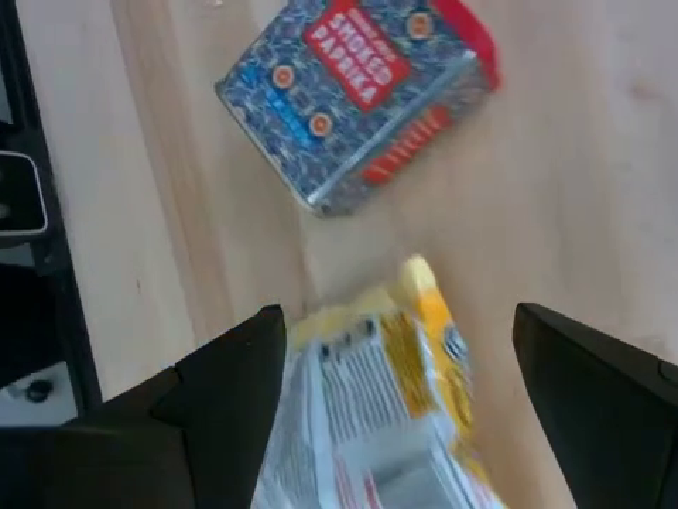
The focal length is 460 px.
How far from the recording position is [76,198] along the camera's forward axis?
256mm

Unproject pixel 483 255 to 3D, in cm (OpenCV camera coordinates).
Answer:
(5.8, 0.0, 18.1)

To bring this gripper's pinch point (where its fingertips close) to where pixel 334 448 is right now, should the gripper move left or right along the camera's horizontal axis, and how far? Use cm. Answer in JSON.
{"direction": "left", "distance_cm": 1.9}

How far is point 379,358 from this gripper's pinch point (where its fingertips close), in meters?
0.054

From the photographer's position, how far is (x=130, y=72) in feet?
0.778

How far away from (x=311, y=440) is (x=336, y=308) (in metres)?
0.050

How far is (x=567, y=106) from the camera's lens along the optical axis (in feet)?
0.543

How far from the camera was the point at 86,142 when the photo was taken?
9.88 inches

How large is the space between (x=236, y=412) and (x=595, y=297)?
0.145 m

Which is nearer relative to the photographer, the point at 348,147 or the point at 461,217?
the point at 348,147

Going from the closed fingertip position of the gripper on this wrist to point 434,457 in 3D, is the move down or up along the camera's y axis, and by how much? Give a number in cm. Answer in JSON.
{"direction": "down", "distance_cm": 4.6}

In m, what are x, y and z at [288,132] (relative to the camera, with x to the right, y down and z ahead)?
(-0.017, -0.042, 0.158)

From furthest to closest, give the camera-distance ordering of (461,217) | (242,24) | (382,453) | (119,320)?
(119,320)
(242,24)
(461,217)
(382,453)

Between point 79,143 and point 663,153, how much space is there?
0.273 m

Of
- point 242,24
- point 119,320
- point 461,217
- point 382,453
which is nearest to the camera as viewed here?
point 382,453

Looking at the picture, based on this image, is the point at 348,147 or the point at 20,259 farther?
the point at 20,259

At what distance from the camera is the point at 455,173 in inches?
7.18

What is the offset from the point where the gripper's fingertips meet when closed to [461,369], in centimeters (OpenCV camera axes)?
(2.5, 2.2, 5.0)

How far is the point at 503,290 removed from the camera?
0.587 ft

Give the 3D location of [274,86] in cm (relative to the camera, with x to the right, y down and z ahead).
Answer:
(-2.2, -5.8, 16.0)

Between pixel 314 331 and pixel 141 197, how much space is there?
4.84 inches

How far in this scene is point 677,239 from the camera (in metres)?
0.155

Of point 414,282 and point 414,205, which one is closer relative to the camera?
point 414,282

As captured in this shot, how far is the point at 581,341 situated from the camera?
0.277 feet

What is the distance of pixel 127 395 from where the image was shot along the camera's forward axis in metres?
0.068

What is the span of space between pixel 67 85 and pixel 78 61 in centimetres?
1.5

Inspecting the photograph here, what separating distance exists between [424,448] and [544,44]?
0.494ft
